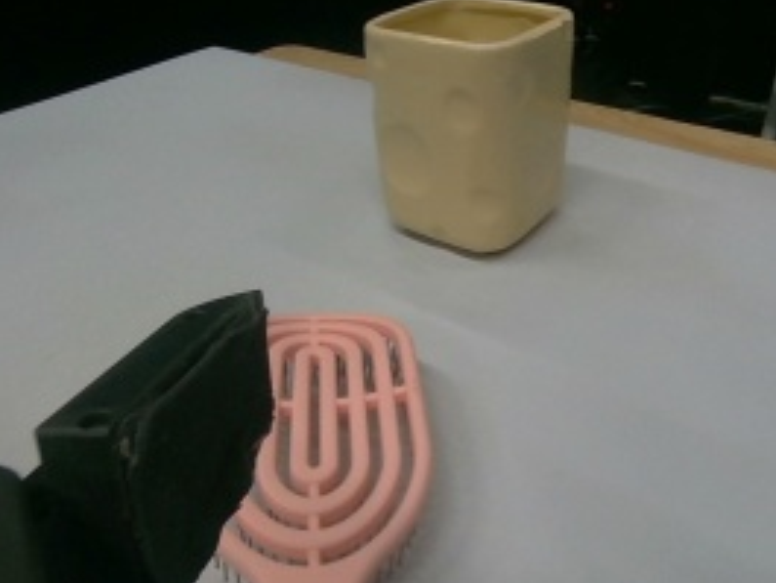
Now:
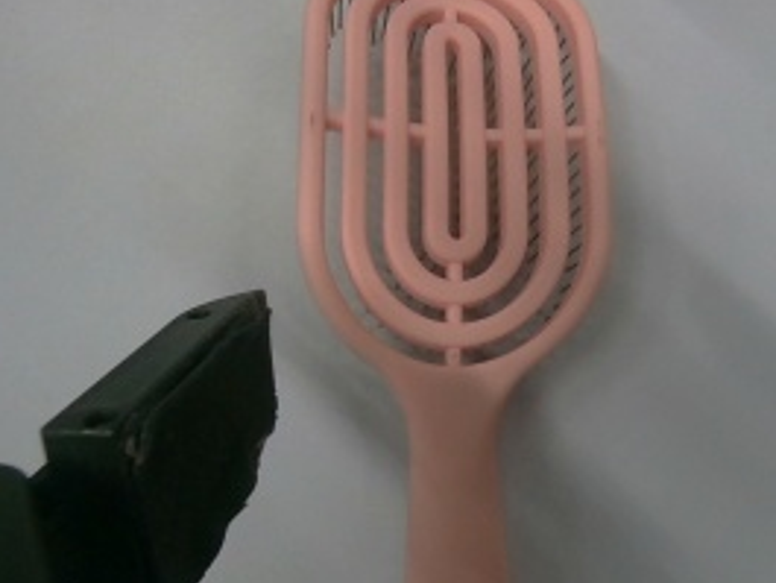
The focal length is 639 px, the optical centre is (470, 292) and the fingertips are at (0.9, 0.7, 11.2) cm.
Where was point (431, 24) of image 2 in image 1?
[300, 348]
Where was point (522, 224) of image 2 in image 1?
[365, 452]
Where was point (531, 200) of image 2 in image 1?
[372, 438]
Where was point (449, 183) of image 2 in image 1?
[310, 435]
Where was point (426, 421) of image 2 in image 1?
out of view
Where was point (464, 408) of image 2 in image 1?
out of view
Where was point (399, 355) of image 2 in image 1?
[270, 562]
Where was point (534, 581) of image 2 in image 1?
out of view
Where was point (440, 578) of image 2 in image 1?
out of view
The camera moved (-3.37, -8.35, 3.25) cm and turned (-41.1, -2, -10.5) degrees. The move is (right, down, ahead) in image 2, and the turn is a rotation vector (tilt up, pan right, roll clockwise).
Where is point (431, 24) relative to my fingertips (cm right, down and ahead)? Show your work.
Same point in image 1: (300, 348)
Lens distortion: small
Without the rotation = (300, 348) rotated by (41.1, 2, 10.5) degrees = (326, -212)
Shift in y = -212 − 24 = -236 px
Pixels from centre = -212 − 292 = -504 px
Depth = (focal length × move down − pixels from centre × move ahead) / shift = (639 × (-8.35) − (-504) × 3.25) / (-236) = (-5335.65 − (-1638)) / (-236) = -3697.65 / (-236) = 15.7 cm
Right of the camera = (x − centre x) × depth / focal length = (431 − 470) × 15.7 / 639 = -1.0 cm
Down from the camera = (y − centre y) × depth / focal length = (24 − 292) × 15.7 / 639 = -6.6 cm
Offset = (right, down, depth) − fingertips = (-1.0, -6.6, 15.7) − (0.9, 0.7, 11.2) = (-1.9, -7.3, 4.5) cm
Between the fingers? no
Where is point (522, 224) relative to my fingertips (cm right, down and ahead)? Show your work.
Same point in image 1: (365, 452)
Lens distortion: small
Without the rotation = (365, 452) rotated by (41.1, 2, 10.5) degrees = (396, -54)
Shift in y = -54 − 224 = -278 px
Pixels from centre = -54 − 292 = -346 px
Depth = (focal length × move down − pixels from centre × move ahead) / shift = (639 × (-8.35) − (-346) × 3.25) / (-278) = (-5335.65 − (-1124.5)) / (-278) = -4211.15 / (-278) = 15.1 cm
Right of the camera = (x − centre x) × depth / focal length = (522 − 470) × 15.1 / 639 = 1.2 cm
Down from the camera = (y − centre y) × depth / focal length = (224 − 292) × 15.1 / 639 = -1.6 cm
Offset = (right, down, depth) − fingertips = (1.2, -1.6, 15.1) − (0.9, 0.7, 11.2) = (0.3, -2.3, 3.9) cm
Between the fingers? no
